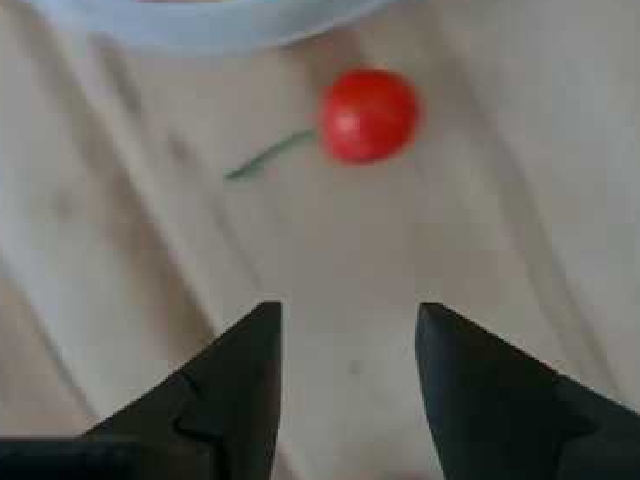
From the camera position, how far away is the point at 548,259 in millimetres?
165

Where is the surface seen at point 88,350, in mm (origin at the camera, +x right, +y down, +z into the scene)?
(-69, 33, 164)

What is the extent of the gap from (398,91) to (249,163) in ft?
0.150

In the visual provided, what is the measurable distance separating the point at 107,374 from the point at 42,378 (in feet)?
0.064

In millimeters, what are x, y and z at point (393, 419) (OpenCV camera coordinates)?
(22, 54, 170)

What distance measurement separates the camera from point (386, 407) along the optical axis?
0.555ft

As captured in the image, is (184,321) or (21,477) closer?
(21,477)

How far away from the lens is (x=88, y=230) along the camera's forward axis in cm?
15.9

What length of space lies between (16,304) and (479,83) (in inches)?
5.83

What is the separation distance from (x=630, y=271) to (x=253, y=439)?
13.9 cm

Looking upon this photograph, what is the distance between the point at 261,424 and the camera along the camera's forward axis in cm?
7.6

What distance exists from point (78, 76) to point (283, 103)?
5.8 centimetres

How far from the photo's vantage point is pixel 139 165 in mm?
157

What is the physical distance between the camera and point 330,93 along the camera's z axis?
0.151 metres

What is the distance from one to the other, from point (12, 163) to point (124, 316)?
0.054 m

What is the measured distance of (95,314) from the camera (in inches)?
6.38

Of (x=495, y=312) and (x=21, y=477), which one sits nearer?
(x=21, y=477)

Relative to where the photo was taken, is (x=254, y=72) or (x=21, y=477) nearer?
(x=21, y=477)

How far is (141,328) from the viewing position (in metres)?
0.163

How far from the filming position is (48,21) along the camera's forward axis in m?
0.150

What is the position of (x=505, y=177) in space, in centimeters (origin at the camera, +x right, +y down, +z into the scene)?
(5.3, -1.8, 16.1)
